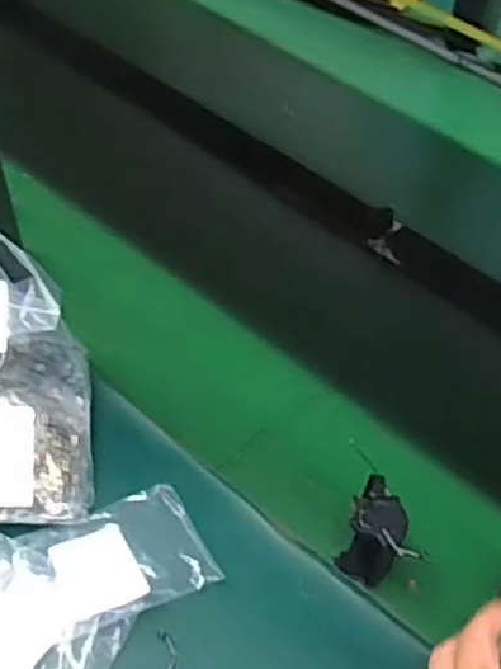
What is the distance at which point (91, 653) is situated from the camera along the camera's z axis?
0.529m

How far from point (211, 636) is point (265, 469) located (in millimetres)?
151

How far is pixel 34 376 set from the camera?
25.74 inches

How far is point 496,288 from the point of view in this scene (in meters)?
0.802

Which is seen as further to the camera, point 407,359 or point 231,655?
point 407,359

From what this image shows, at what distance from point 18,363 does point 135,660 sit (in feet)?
0.799

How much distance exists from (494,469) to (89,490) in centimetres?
38.9

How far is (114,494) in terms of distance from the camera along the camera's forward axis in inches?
24.36

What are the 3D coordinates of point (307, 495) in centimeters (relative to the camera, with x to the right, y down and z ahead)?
(4.4, 12.4, 63.4)

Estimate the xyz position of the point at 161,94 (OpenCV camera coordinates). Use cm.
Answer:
(-9.7, -26.1, 100.3)

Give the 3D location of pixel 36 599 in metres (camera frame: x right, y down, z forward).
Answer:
(-0.144, 0.179, 0.557)

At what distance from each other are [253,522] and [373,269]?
31.8 cm

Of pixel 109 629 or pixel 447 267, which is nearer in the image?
pixel 109 629

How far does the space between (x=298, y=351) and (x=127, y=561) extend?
33.0cm

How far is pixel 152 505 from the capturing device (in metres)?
0.613

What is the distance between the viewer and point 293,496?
0.631 meters

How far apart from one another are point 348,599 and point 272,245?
38.6 centimetres

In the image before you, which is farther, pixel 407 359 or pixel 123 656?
pixel 407 359

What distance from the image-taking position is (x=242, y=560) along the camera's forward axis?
0.581 metres

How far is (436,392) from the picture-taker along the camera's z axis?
813 mm

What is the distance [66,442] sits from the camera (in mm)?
610
